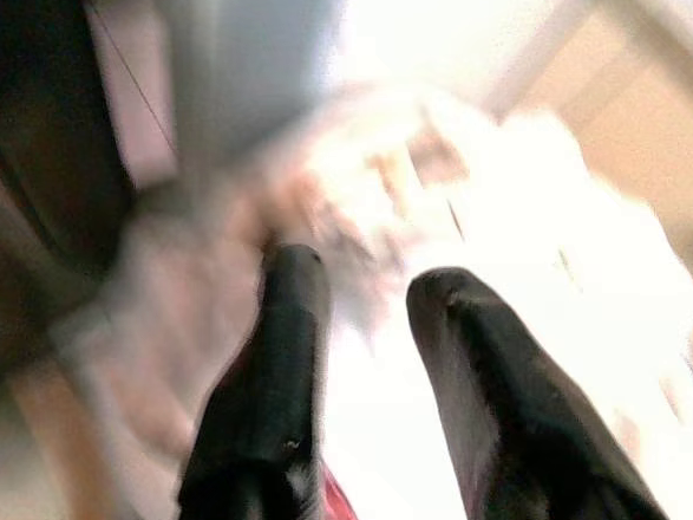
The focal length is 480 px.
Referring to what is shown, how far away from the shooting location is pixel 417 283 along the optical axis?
106 millimetres

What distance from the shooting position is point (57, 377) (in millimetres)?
871

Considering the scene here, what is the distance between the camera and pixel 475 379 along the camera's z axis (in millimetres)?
68

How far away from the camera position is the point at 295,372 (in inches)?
2.47

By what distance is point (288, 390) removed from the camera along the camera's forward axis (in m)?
0.06

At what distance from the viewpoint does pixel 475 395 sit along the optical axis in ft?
0.22

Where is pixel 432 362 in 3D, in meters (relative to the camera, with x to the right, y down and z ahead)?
(0.017, 0.020, 0.096)

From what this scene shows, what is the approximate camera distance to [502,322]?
7.4 cm

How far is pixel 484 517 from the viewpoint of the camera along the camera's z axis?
68 millimetres

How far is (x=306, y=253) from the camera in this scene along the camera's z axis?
0.10 m
